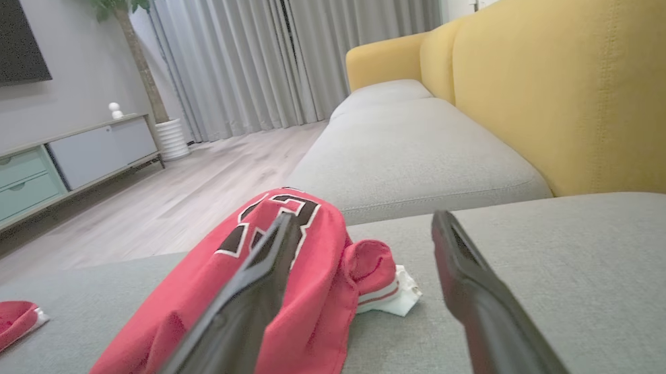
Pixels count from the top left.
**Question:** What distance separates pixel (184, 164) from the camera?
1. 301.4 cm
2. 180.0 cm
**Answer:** 1

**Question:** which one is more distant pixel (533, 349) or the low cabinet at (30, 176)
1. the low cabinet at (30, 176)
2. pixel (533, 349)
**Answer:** 1

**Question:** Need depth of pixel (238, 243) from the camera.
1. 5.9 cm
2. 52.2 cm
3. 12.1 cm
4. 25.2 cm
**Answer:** 4

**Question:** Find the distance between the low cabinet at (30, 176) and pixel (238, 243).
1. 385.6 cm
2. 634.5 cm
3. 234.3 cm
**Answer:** 3

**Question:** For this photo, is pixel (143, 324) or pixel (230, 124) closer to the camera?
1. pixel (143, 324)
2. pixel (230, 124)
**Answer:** 1

